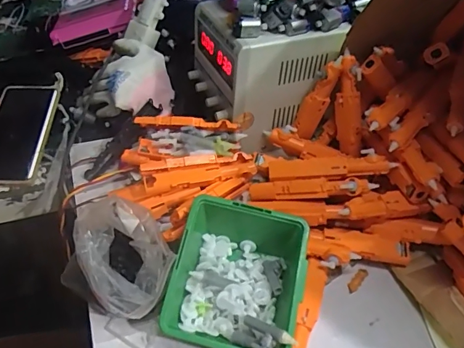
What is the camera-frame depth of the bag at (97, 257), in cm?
40.3
